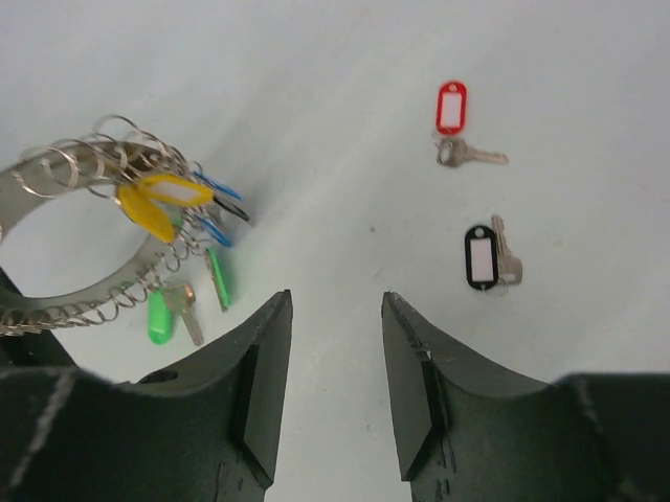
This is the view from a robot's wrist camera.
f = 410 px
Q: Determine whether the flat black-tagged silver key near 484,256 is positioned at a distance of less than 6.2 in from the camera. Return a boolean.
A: False
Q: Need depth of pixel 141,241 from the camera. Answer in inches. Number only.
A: 14.0
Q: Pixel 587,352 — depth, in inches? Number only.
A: 10.7
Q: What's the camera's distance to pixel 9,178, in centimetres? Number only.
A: 18.8
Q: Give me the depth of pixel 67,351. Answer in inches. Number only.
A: 13.8
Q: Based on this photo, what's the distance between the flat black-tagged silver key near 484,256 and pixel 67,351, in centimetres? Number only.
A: 35.4
